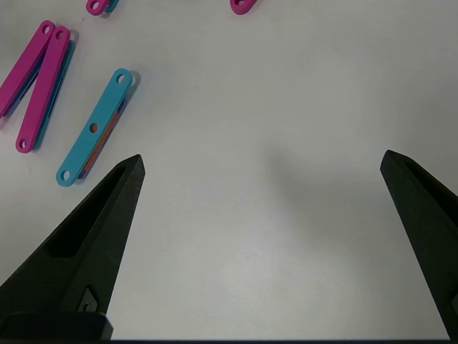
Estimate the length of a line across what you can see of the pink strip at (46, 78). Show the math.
Real size ≈ 12.8 cm
Edges: (22, 152), (64, 26)
Apparent size = √((64 − 22)² + (152 − 26)²) = 133 px
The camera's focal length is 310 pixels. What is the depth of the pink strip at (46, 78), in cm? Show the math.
Distance = focal length × real size ÷ apparent size = 310 × 12.8 ÷ 133 = 29.8 cm
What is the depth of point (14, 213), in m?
0.31
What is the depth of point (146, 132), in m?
0.27
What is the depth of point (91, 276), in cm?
7.7
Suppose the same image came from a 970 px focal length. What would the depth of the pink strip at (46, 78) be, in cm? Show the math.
Distance = focal length × real size ÷ apparent size = 970 × 12.8 ÷ 133 = 93.4 cm
